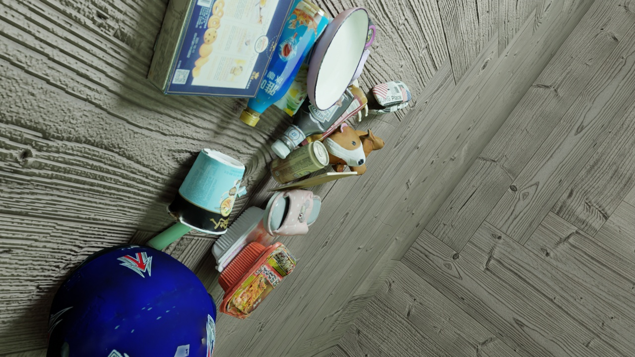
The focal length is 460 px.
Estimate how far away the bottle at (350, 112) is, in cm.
97.7
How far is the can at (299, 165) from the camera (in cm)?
94.7
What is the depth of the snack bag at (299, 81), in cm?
83.5
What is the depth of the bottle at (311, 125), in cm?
91.5
